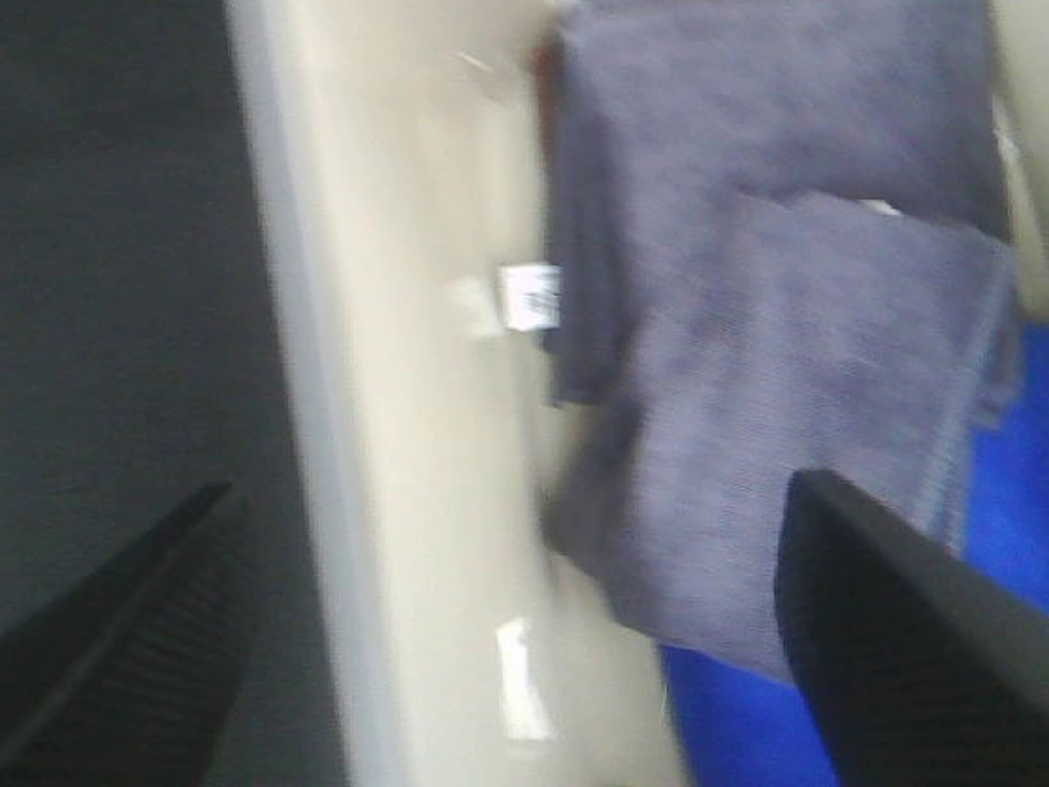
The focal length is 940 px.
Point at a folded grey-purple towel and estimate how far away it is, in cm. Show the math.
Position in the image: (791, 356)
Edges: (556, 330), (1017, 330)
Apparent size = 1017 - 556 = 461 px
Physical size: about 17.2 cm
Depth = focal length * physical size / apparent size = 940 * 17.2 / 461 = 35.1 cm
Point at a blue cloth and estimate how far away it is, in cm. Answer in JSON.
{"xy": [1036, 507], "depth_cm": 35.4}
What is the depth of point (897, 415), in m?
0.35
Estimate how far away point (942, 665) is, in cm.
8.3
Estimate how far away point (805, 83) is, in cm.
38.1
